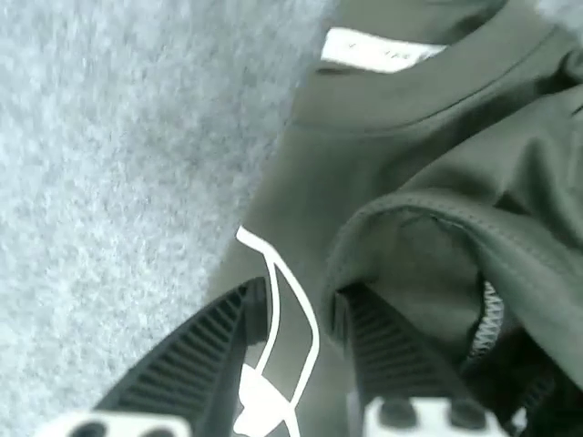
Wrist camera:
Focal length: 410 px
[INFO] the white collar label @ 378,50 camera distance (metres): 0.146
[INFO] point 454,279 depth from viewpoint (metres): 0.141
[INFO] point 59,299 or point 412,399 farther away: point 59,299
[INFO] direct distance the white collar label @ 378,50–point 454,279 (metres): 0.084
[INFO] point 35,169 depth value (metres): 0.204
[INFO] point 262,67 camera range (metres): 0.173
